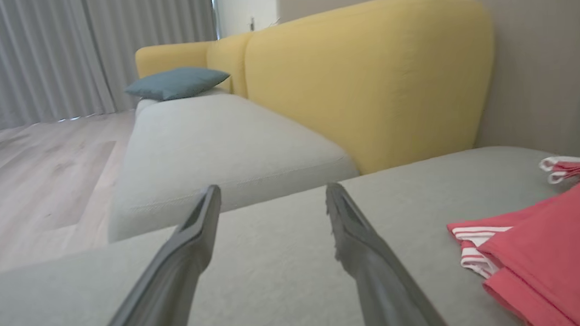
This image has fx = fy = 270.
Is the separation between the garment at pixel <551, 250> and the camera under 0.1 m?
A. Yes
B. No
B. No

From the camera's point of view, is the yellow backrest at pixel <370, 69> more than 0.94 m away?
A. Yes
B. No
B. No

Work out which of the spot at <251, 139> and the blue pillow at pixel <176, 81> is closer to the camera.
A. the spot at <251, 139>
B. the blue pillow at pixel <176, 81>
A. the spot at <251, 139>

Is the spot at <30, 12> more than 1 m from where the picture was taken?
A. No
B. Yes
B. Yes

What is the distance between the camera and the spot at <80, 53>?
A. 4.9 m
B. 0.9 m
C. 2.8 m
D. 1.6 m
C. 2.8 m

Give the depth of the spot at <67, 166> relative to the camera.
A. 4.4 m
B. 1.6 m
C. 2.6 m
B. 1.6 m

